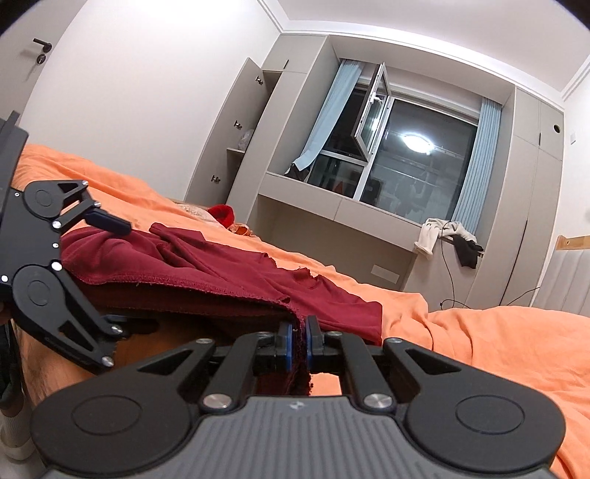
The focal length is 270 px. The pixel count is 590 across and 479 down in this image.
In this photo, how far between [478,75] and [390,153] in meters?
1.252

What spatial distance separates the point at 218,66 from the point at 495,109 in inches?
100.41

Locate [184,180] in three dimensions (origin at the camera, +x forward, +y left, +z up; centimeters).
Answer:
(204.4, 93.8, 64.8)

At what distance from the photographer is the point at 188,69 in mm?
1549

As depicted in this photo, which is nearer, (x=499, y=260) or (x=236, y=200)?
(x=499, y=260)

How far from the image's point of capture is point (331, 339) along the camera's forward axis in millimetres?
98

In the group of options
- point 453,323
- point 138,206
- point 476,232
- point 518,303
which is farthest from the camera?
point 476,232

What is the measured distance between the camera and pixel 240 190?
7.185ft

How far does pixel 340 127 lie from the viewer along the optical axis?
254.7 cm

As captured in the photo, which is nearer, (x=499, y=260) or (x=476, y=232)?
(x=499, y=260)

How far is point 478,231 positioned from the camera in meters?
1.837

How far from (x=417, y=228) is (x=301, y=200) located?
87.1cm

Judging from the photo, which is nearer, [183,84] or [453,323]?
[453,323]

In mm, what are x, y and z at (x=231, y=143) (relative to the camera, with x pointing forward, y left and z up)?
(2297, 620, 1067)

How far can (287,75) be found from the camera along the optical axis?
207.7cm

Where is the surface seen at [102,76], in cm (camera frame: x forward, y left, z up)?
(102.9, 116.6, 109.1)

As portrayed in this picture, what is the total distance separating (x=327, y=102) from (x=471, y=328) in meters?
2.549

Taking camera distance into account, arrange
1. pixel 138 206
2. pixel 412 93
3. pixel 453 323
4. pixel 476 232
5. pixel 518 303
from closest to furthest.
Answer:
pixel 453 323 → pixel 138 206 → pixel 518 303 → pixel 476 232 → pixel 412 93

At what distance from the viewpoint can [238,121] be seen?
225.6 cm

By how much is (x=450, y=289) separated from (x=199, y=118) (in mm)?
2261

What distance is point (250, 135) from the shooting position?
7.560ft

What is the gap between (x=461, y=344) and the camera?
0.411m

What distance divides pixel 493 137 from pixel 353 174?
4.811 feet
